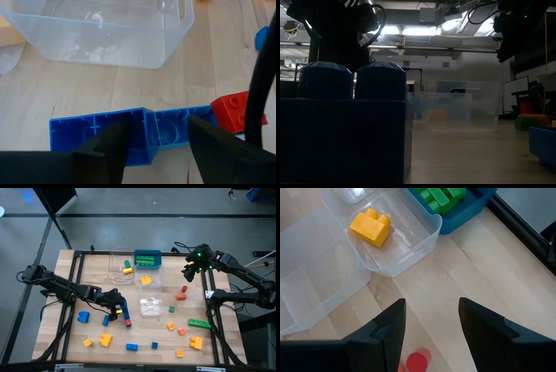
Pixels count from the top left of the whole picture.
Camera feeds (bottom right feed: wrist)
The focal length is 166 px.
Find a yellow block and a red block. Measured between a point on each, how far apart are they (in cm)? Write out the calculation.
Yellow block: pixel (370, 227), depth ≈ 31.1 cm
Red block: pixel (417, 361), depth ≈ 22.7 cm
Gap across the image ≈ 22.8 cm
Depth gap = 31.1 - 22.7 = 8.4 cm
Distance = sqrt(gap across the image^2 + depth gap^2) = sqrt(22.8^2 + 8.4^2) = 24.3 cm
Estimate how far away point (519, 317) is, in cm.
28.0
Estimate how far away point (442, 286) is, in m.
0.31
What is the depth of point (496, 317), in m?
0.07
